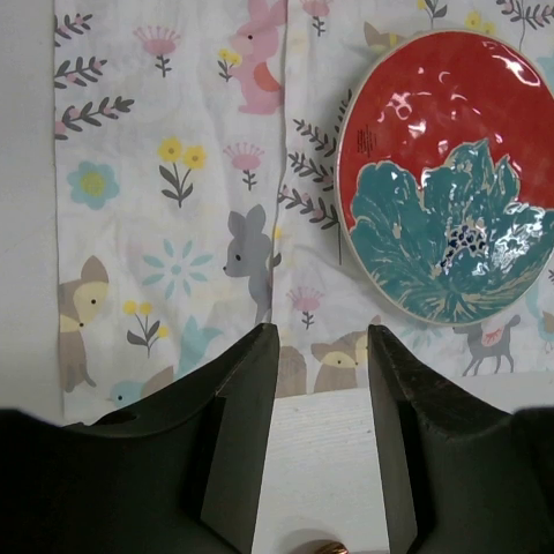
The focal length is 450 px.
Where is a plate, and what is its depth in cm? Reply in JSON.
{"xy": [454, 179], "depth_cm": 34.7}
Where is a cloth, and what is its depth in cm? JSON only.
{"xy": [200, 110], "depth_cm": 27.4}
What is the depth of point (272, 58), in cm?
28.8
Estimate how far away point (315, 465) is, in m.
0.34
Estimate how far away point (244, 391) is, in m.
0.10
